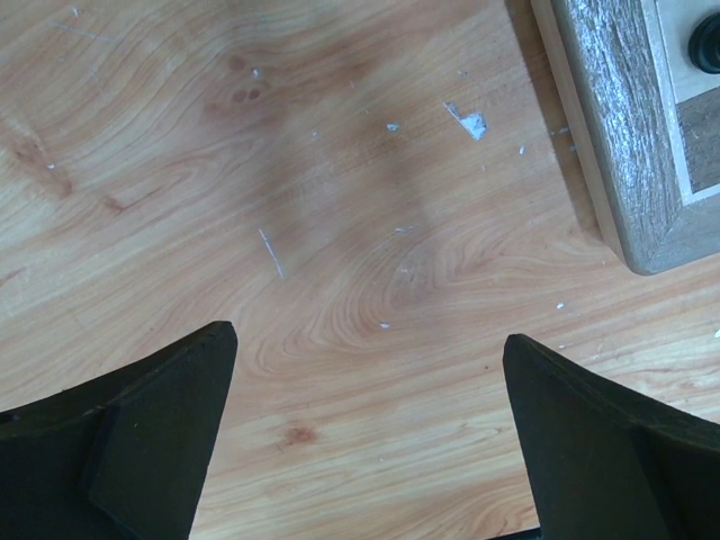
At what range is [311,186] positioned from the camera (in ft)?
0.617

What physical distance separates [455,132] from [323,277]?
0.259 feet

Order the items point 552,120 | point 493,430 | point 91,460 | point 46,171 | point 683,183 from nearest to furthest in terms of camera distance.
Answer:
point 91,460, point 683,183, point 552,120, point 46,171, point 493,430

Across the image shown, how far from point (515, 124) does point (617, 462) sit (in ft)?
0.413

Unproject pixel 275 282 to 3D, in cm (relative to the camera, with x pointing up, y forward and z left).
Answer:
(-0.6, 20.9, 3.6)

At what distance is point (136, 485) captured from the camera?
0.088 m

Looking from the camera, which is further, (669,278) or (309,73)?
(669,278)

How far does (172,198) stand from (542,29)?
0.147m

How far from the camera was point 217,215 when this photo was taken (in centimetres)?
19.7

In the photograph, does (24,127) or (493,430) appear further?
(493,430)

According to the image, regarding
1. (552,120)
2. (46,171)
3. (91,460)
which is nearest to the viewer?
(91,460)

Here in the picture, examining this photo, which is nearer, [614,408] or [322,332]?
[614,408]

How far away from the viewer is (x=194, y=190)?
192 mm

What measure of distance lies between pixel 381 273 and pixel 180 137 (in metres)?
0.094

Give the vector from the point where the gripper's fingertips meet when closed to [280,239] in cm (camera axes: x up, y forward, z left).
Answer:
(3.3, 5.0, 3.5)

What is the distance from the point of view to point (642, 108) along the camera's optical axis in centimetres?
14.0

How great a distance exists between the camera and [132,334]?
228 millimetres

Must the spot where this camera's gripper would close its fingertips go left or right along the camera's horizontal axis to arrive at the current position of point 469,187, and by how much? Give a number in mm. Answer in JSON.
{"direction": "right", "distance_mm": 39}

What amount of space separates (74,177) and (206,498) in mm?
191

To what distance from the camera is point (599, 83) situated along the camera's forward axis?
0.138 metres

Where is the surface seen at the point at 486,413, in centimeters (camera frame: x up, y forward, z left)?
(-7.0, 23.4, -6.2)

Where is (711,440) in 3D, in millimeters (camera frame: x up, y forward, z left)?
(-24, 65, -49)

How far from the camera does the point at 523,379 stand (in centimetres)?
12.6

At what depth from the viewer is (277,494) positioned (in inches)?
10.76

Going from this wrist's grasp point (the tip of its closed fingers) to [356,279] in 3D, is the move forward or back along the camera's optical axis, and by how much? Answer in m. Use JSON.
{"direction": "forward", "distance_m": 0.056}

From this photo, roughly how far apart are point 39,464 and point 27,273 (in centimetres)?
18.9

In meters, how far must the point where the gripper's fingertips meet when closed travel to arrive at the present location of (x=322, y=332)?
0.073
